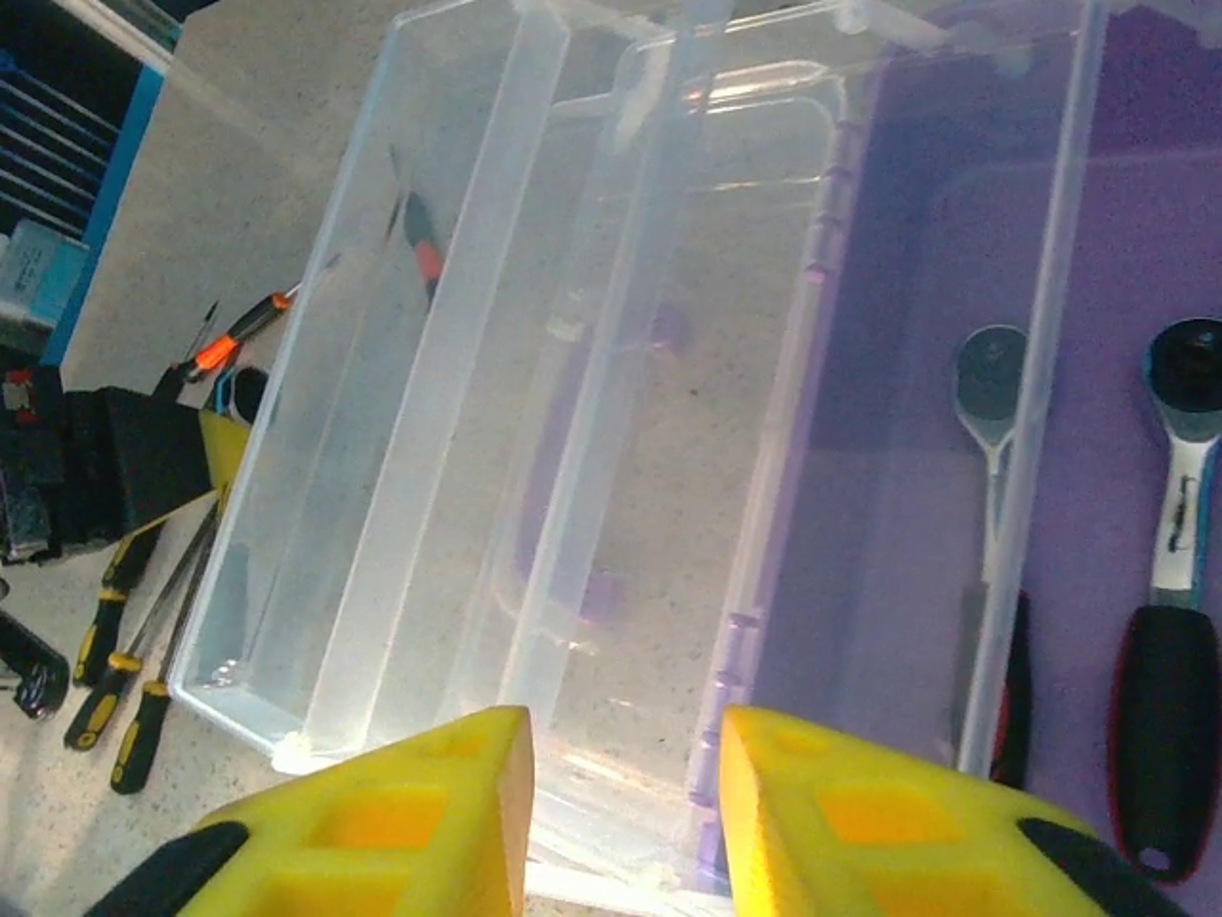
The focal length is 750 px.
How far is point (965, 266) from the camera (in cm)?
26.1
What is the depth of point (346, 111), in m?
0.50
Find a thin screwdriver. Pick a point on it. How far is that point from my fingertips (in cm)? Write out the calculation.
Where the fingertips would meet: at (624, 743), depth ~ 9.3 cm
Thin screwdriver: at (86, 726), depth ~ 43.0 cm
Forward = object depth - fingertip depth = 43.0 - 9.3 = 33.7 cm
Right of the fingertips ~ -30.8 cm
Down from the fingertips ~ 11.7 cm
Distance = sqrt(forward**2 + right**2 + down**2) = sqrt(33.7**2 + (-30.8)**2 + 11.7**2) = 47.1 cm
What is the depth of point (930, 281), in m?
0.27
